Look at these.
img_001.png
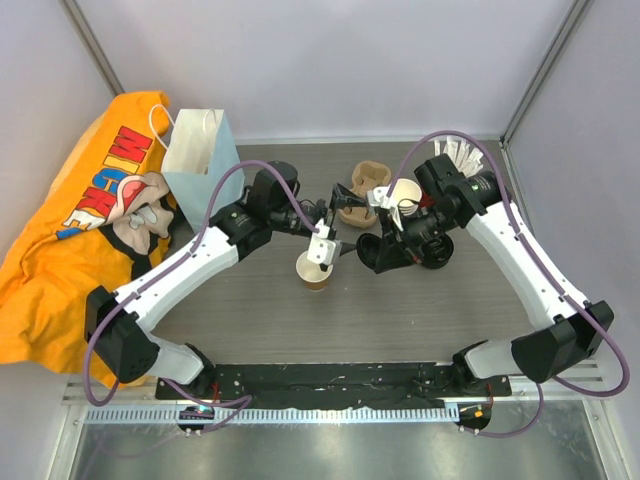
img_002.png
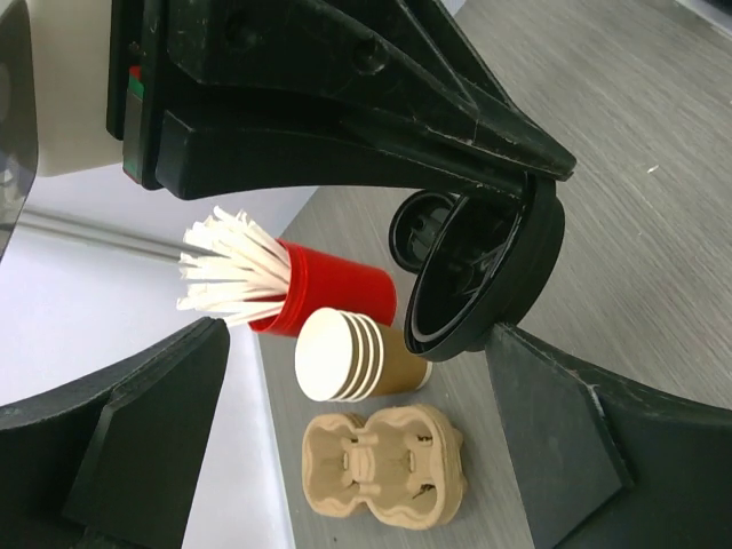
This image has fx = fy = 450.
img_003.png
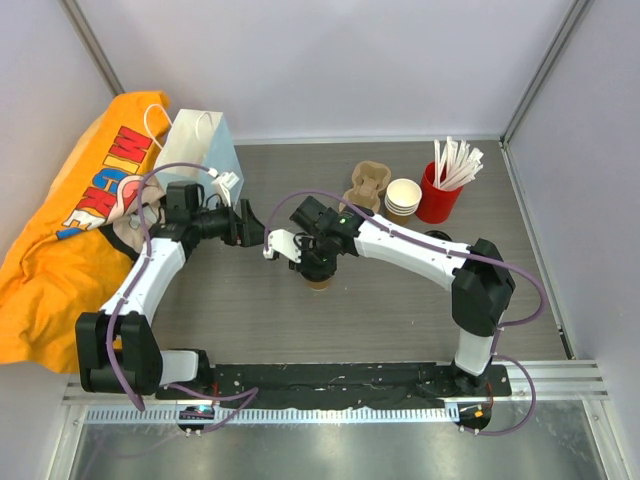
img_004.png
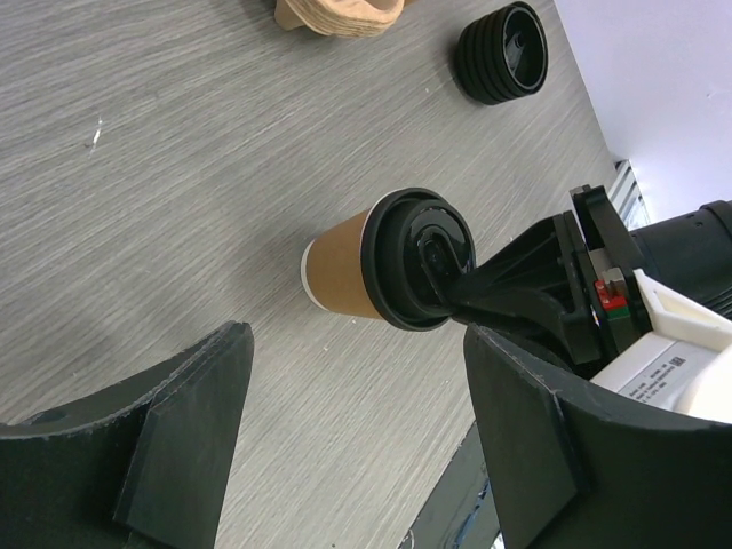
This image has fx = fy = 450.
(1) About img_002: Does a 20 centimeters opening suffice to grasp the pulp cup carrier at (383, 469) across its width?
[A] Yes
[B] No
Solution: A
